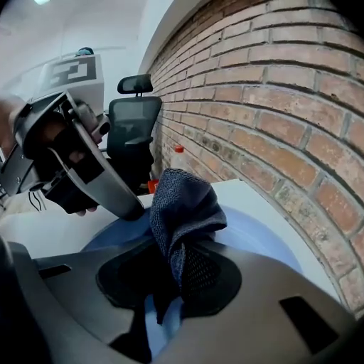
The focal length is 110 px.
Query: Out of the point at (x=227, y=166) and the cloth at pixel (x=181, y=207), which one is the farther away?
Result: point at (x=227, y=166)
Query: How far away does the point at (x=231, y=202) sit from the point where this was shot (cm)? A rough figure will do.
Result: 21
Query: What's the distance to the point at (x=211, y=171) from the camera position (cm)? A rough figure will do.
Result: 40
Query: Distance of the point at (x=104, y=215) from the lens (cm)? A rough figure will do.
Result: 14
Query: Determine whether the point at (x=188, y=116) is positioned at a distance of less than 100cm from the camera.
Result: yes
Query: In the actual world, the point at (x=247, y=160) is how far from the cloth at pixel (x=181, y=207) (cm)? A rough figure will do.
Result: 25
